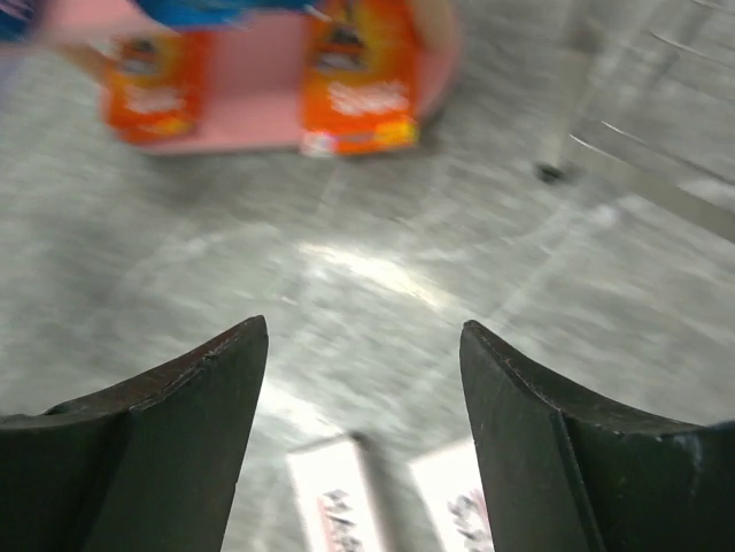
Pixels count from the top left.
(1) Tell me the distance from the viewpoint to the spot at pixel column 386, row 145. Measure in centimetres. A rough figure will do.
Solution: About 37 centimetres.
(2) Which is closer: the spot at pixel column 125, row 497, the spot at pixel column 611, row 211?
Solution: Looks like the spot at pixel column 125, row 497.
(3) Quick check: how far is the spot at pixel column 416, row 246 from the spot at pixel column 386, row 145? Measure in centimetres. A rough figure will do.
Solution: Close to 9 centimetres.
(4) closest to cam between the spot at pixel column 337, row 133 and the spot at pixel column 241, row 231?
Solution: Going with the spot at pixel column 337, row 133.
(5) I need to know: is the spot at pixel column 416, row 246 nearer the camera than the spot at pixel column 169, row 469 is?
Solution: No
